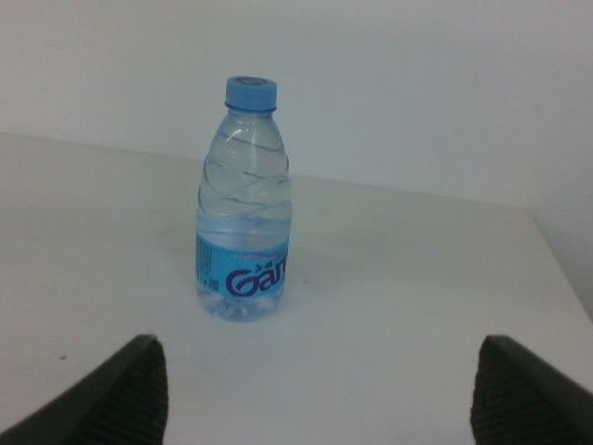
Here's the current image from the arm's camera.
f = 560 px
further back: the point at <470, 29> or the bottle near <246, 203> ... The point at <470, 29>.
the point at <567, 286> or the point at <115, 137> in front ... The point at <567, 286>.
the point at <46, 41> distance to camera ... 0.626 m.
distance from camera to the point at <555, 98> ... 0.604 m.
